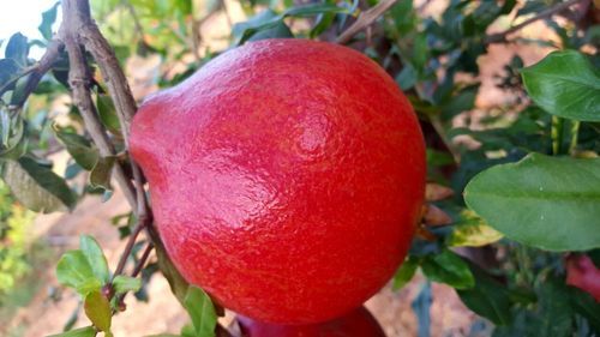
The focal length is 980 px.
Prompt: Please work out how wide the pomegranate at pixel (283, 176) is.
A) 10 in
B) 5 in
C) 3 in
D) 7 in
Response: C

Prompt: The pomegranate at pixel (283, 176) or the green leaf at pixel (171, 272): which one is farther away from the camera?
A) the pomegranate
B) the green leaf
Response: B

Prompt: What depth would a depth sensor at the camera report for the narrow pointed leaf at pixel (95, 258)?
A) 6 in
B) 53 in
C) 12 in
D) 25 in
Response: C

